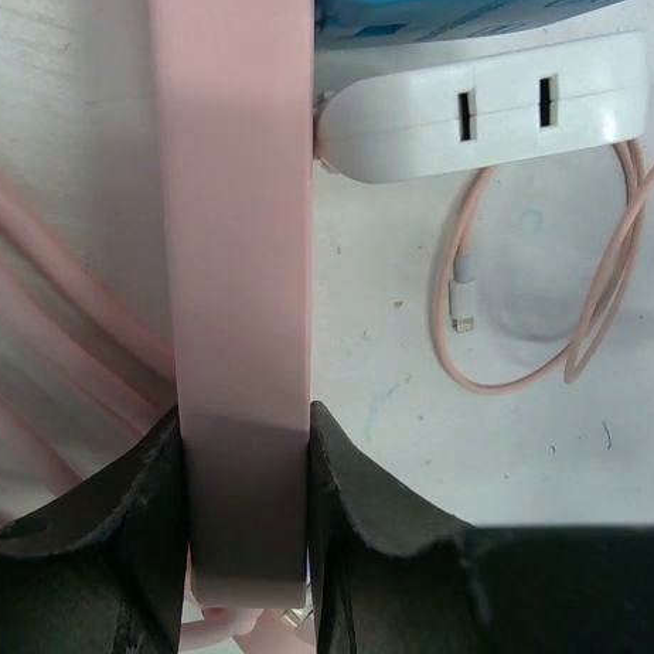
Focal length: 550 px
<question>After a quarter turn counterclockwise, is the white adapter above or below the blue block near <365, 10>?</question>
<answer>above</answer>
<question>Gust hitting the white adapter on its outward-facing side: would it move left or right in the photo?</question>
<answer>left</answer>
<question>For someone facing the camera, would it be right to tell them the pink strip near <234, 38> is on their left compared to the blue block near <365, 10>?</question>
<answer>no</answer>
